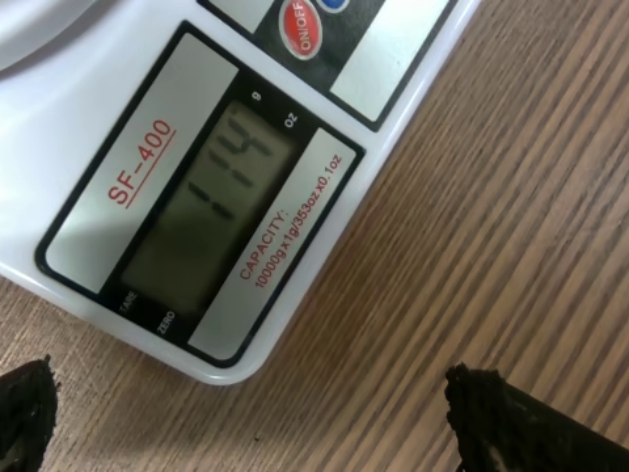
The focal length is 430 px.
Operator: Along the tool's pointing axis, how far past the tip is the scale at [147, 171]? Give it in cm. Format: JSON
Robot: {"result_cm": 2.7}
Operator: Tell me the sideways distance I'd have to cover to line up with the display at [216, 203]. Give it in cm. Format: JSON Use signs: + is left.
Robot: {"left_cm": 1.1}
Operator: What side-to-side motion aligns the claw with the scale? Give it in cm. Format: JSON Count left as positive.
Robot: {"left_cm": 2.7}
Operator: What's the camera's distance to the display at [216, 203]? Give it in cm. Format: JSON
Robot: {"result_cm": 10.5}
